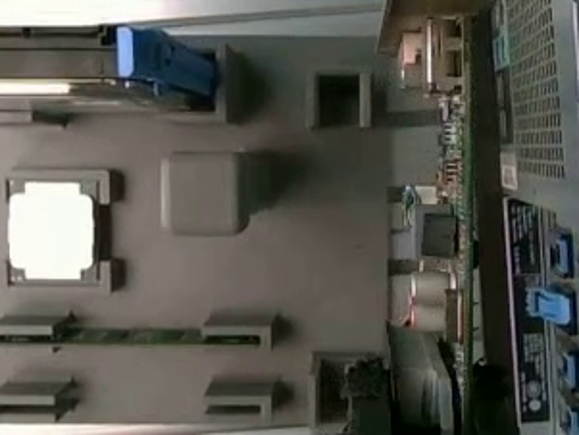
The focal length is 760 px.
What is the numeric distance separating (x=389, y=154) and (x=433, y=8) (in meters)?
0.268

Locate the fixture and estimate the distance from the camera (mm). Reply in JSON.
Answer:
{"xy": [212, 299], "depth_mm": 417}

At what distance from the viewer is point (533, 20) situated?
28.5cm

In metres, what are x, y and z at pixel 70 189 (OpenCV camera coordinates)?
(-0.111, -0.015, 0.405)

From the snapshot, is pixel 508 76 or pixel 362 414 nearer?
pixel 362 414

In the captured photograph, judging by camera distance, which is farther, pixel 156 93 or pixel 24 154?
pixel 24 154

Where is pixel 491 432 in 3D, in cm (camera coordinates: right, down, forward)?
(3.2, 3.4, 12.0)

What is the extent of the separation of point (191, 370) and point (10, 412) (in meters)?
0.091

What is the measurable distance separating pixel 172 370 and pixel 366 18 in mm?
216

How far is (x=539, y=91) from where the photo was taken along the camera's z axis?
28.5cm

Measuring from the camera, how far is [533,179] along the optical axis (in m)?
0.311

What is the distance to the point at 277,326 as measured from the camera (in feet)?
1.363

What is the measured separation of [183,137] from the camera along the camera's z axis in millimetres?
411

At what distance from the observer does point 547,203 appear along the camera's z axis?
0.948 feet

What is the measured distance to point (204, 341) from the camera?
39.5 centimetres

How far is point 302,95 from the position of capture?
40.2 centimetres

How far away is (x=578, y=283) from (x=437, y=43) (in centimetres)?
14.2

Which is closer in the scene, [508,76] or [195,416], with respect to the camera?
[508,76]

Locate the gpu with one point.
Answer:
(437, 226)
